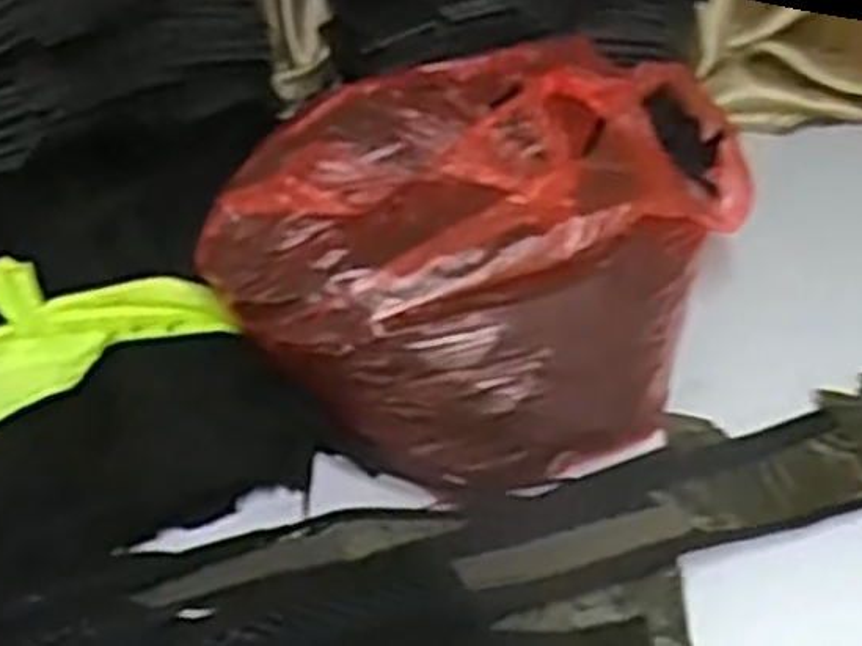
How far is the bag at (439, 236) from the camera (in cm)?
71.8
